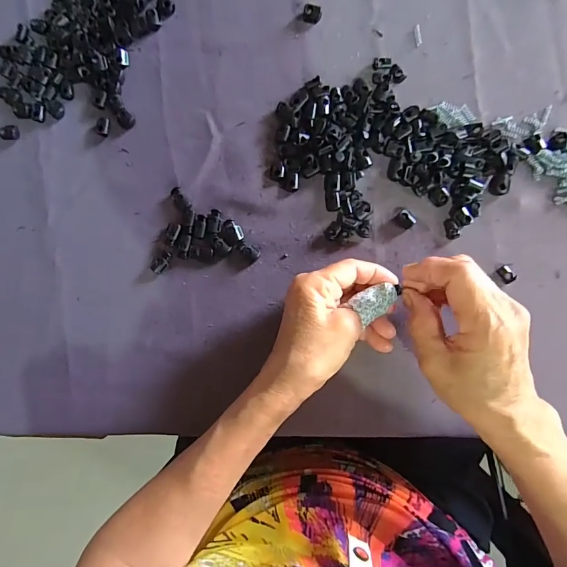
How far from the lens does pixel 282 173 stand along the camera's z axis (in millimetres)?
323

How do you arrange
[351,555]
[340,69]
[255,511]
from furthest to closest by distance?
[340,69], [255,511], [351,555]

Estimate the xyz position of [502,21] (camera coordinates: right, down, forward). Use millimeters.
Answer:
(174, -207, 326)

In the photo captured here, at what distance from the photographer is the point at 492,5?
12.92 inches

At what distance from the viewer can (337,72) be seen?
0.33m

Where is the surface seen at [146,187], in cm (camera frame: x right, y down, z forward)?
(-12.4, -8.5, 33.7)

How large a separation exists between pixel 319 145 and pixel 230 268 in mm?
124

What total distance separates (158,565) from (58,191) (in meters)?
0.32

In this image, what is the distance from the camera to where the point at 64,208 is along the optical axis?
13.33 inches

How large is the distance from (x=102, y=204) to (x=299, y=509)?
0.31 meters

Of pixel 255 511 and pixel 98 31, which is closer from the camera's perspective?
pixel 255 511

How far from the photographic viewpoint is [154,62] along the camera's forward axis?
34.5cm

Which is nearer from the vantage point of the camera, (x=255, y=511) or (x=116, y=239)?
(x=255, y=511)

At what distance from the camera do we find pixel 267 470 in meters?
0.34

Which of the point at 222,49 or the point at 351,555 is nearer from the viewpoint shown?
the point at 351,555

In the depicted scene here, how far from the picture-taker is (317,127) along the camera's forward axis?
32.1 cm

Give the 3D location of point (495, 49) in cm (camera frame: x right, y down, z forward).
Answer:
(16.8, -18.5, 32.5)

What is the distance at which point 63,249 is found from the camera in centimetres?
33.9

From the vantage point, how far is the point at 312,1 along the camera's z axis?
33.8 centimetres

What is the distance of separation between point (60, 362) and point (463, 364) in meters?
0.33

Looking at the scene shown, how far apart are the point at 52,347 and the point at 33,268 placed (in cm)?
7.4

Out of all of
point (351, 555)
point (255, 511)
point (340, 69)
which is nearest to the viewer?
point (351, 555)

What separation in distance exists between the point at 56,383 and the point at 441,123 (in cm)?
39.8
